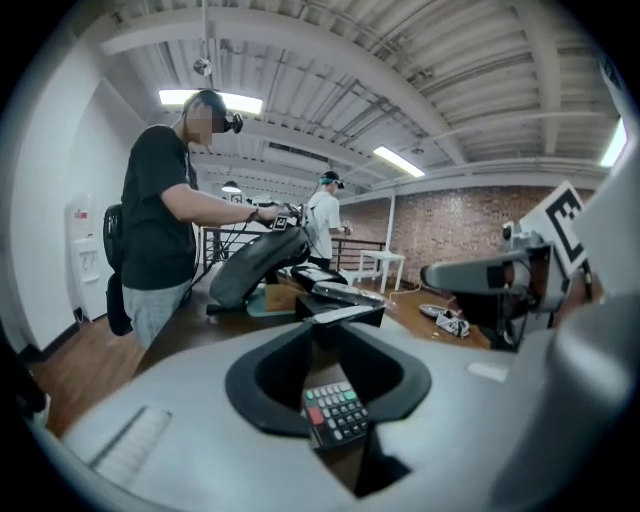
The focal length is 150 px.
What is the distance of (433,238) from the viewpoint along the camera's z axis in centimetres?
288.3

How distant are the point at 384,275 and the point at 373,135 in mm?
2683

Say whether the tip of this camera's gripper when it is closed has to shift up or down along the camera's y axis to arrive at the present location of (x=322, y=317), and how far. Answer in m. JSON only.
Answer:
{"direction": "down", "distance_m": 0.132}

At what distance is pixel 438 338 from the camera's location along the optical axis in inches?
53.76

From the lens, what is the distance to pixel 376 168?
323.3 cm

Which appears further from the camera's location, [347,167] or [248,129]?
[347,167]

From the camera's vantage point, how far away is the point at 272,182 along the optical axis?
5.402 meters

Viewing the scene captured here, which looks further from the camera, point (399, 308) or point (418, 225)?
point (418, 225)

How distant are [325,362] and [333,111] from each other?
2.848 meters

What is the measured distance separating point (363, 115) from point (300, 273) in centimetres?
255.6

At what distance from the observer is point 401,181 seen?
3.427 metres

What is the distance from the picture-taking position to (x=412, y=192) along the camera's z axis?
132.52 inches

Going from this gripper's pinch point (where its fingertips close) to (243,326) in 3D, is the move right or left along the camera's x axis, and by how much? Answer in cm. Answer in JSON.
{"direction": "left", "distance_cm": 25.0}

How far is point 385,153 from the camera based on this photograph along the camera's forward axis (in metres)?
1.960

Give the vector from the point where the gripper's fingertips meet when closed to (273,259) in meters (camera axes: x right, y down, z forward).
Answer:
(-0.167, -0.018, 0.383)

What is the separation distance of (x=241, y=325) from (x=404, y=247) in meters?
3.949

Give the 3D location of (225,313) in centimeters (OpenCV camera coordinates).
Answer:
(-33.6, 22.9, 45.6)

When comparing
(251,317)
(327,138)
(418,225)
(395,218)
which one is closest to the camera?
(251,317)

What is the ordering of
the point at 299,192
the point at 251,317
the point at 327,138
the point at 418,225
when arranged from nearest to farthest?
the point at 251,317 < the point at 327,138 < the point at 418,225 < the point at 299,192

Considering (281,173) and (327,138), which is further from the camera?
(281,173)

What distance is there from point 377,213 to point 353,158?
1.978m

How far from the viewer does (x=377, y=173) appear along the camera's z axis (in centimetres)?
329.0

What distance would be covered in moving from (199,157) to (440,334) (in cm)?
617.4

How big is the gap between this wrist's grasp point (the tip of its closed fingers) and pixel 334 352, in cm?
33.7

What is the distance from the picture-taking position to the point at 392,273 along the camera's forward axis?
3712 mm

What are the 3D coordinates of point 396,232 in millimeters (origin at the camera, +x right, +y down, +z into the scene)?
(2045, -446, 3798)

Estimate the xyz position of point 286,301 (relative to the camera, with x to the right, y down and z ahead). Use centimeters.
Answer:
(-12.3, 19.0, 51.9)
